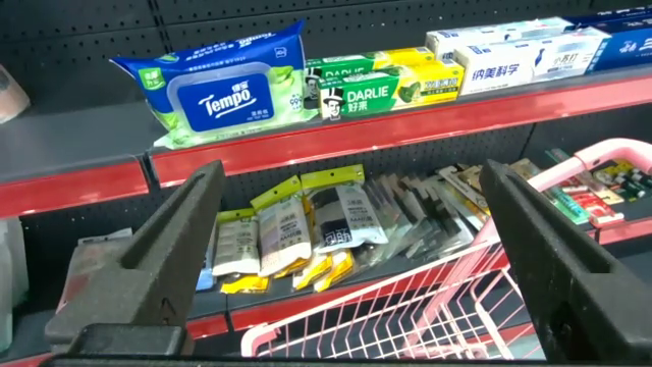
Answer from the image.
(1) What's the distance to the point at (19, 122) from the camera position? A rough figure will do.
Solution: 46 cm
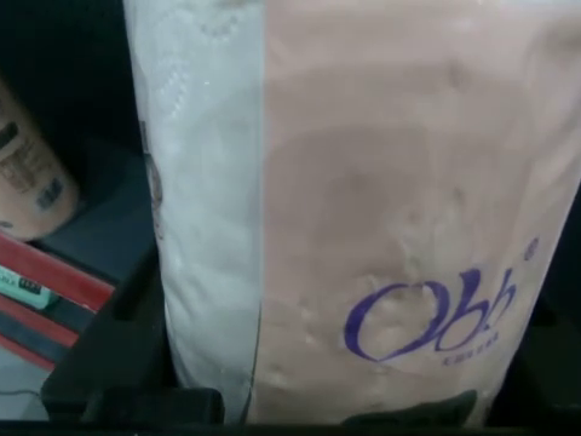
(2) What's the distance to the point at (559, 281) from the camera position? A rough figure will do.
Solution: 44 cm
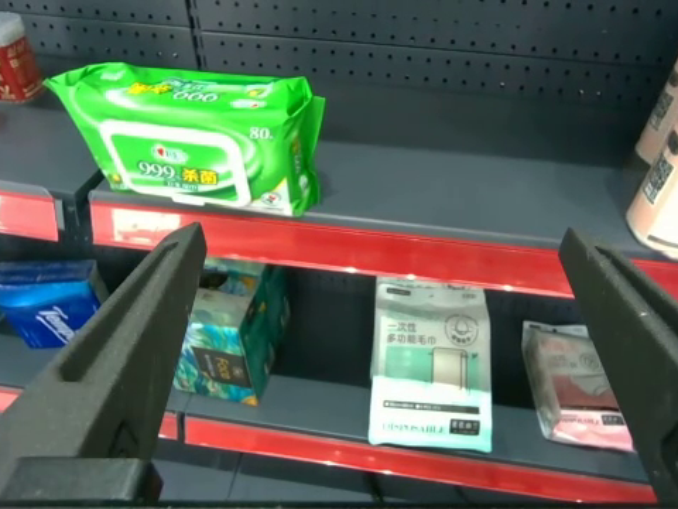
(3) What's the distance to the point at (545, 407) from the camera position? A rough figure will do.
Solution: 65 cm
